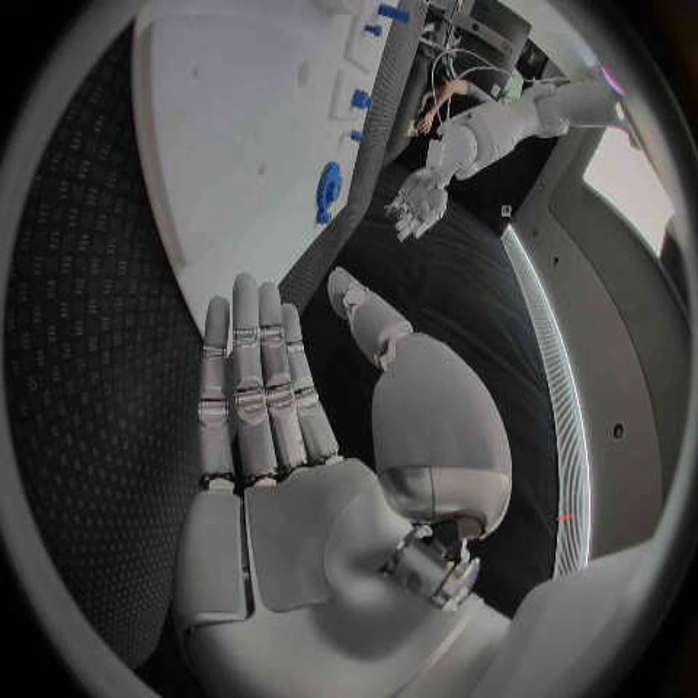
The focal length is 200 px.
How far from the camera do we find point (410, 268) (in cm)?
122.9

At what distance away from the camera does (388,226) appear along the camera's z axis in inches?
56.89

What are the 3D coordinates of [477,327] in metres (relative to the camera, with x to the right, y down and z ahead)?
(0.856, -0.103, 1.080)

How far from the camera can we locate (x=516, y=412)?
83.8cm

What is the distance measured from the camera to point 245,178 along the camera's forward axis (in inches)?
4.45

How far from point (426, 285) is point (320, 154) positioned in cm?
112.8

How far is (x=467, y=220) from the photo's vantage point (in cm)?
192.6

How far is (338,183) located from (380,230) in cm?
129.5

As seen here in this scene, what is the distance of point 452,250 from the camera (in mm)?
1479

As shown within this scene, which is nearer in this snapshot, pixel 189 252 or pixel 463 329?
pixel 189 252

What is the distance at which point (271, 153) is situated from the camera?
0.13 metres

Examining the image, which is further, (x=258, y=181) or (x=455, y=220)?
(x=455, y=220)

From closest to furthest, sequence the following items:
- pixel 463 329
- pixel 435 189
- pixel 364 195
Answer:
pixel 435 189 → pixel 364 195 → pixel 463 329

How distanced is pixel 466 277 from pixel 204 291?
165.5 centimetres

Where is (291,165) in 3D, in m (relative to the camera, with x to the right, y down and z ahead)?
(-0.054, -0.151, 0.164)

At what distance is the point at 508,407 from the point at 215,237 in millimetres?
1291

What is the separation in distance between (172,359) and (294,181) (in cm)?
18.8

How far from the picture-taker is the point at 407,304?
1.07m

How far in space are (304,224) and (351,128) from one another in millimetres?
156

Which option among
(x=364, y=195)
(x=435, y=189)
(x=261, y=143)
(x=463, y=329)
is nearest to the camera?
(x=261, y=143)

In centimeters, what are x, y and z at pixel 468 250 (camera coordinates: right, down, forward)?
(118.3, -73.7, 154.5)

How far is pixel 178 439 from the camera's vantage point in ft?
0.48

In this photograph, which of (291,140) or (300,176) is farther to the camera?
(300,176)
